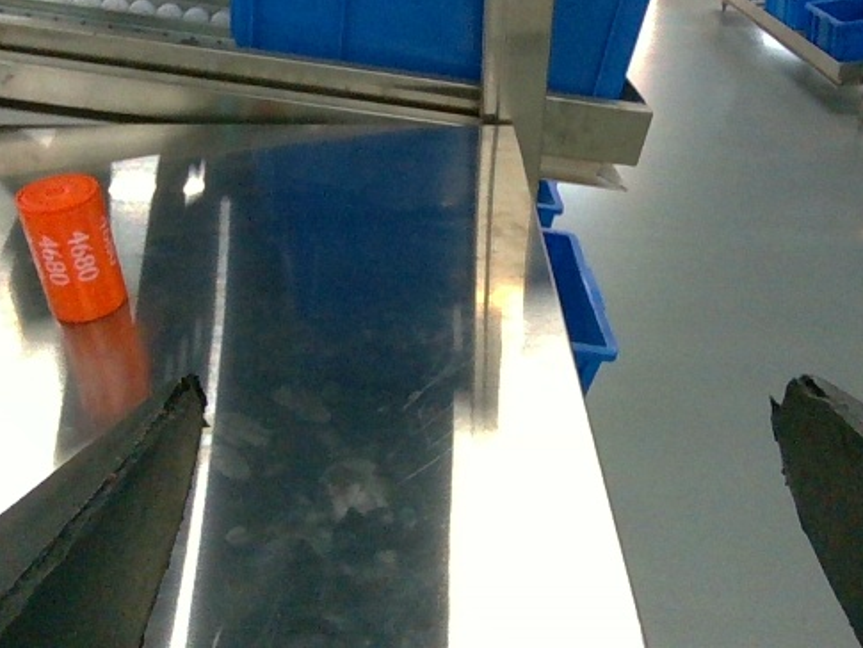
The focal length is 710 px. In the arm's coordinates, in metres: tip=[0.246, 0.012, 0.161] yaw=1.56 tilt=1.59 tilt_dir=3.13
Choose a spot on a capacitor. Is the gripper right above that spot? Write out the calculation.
Capacitor: pixel (70, 248)
Going straight down, the gripper lands: below the picture
Offset right in the picture ≈ -0.219 m
Offset up in the picture ≈ 0.284 m
Picture right, in the arm's axes = (cos(yaw), sin(yaw)) = (cos(1.56), sin(1.56)) = (0.011, 1.000)
Picture up, in the arm's axes = (-sin(yaw), cos(yaw)) = (-1.000, 0.011)
Move = offset right × picture right + offset up × picture up = -0.219 × (0.011, 1.000) + 0.284 × (-1.000, 0.011) = (-0.286, -0.216) m
New position = tip + move = (0.246, 0.012) + (-0.286, -0.216) = (-0.040, -0.204) m
Distance to move = √((-0.286)² + (-0.216)²) = 0.358 m
Lined up (within 0.02 m)? 0.358 ≥ 0.02, so no
